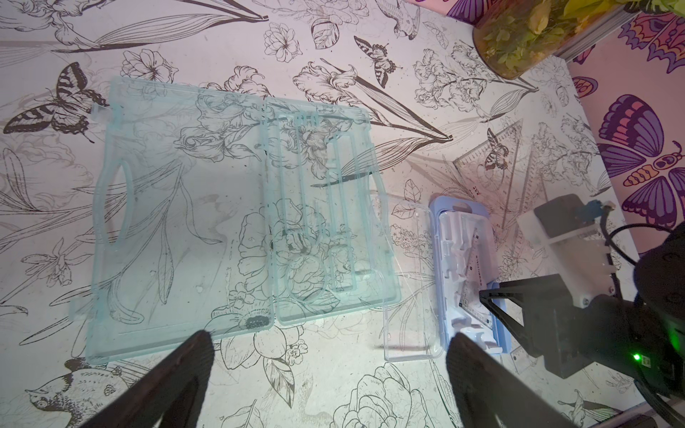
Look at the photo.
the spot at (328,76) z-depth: 361 mm
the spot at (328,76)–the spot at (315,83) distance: 27 mm
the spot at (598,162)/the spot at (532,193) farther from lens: the spot at (598,162)
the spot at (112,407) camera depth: 62 mm
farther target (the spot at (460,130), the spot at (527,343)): the spot at (460,130)
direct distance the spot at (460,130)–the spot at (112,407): 494 mm
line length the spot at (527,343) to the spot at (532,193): 297 mm
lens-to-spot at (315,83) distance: 350 mm
